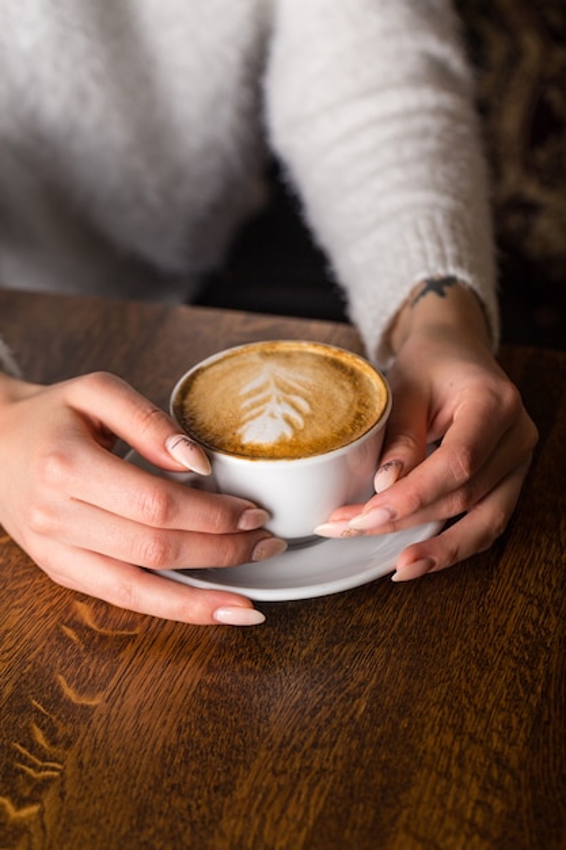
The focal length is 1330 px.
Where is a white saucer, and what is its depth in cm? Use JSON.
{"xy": [306, 564], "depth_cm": 61.6}
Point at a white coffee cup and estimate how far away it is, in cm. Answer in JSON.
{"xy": [287, 427], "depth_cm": 60.1}
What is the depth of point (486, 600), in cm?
60.4
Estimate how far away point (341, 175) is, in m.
0.904
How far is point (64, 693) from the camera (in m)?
0.571
